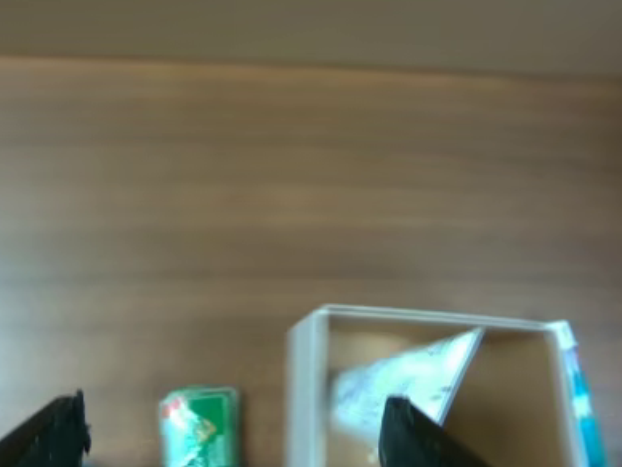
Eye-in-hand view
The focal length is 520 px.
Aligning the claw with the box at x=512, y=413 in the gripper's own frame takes 23.2 centimetres to the right and 25.2 centimetres down.
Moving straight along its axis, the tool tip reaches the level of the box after 25.5 centimetres.
